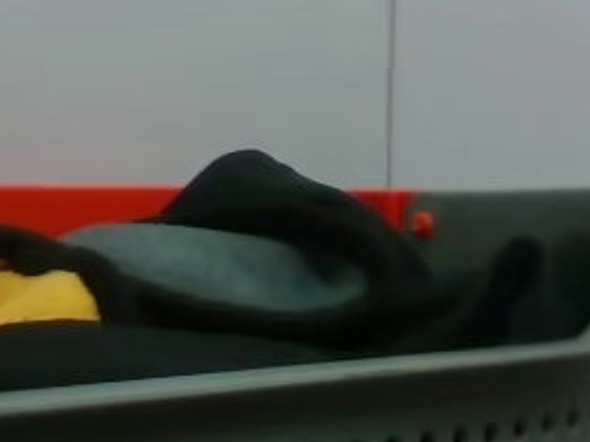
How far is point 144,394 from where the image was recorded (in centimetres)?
20.2

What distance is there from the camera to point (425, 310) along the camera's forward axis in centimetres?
29.0

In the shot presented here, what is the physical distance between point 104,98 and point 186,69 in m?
0.04

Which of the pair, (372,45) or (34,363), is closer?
(34,363)

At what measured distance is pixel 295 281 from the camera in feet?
1.00

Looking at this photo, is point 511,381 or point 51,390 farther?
point 511,381

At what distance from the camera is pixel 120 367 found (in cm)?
21.2

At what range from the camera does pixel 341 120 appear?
588mm

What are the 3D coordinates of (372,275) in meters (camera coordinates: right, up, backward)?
(0.017, -0.012, -0.308)

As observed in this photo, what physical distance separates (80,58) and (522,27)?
26.0 cm

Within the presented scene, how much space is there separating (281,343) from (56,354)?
1.95 inches

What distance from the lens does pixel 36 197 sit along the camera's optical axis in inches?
18.31

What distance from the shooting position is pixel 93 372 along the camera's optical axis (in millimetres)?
208

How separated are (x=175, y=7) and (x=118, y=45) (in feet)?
0.10

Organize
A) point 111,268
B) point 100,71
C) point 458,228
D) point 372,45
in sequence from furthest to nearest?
1. point 372,45
2. point 100,71
3. point 458,228
4. point 111,268

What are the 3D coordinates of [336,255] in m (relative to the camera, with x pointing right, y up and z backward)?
(0.010, -0.008, -0.319)

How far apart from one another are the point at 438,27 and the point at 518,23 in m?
0.06

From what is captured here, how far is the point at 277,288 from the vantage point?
30.0 cm

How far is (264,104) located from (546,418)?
29.2 cm

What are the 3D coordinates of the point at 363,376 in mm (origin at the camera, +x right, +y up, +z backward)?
(12, -27, -235)

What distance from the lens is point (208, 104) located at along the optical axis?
1.763ft

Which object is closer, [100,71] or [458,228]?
[458,228]

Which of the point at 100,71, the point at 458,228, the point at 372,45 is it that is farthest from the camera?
the point at 372,45
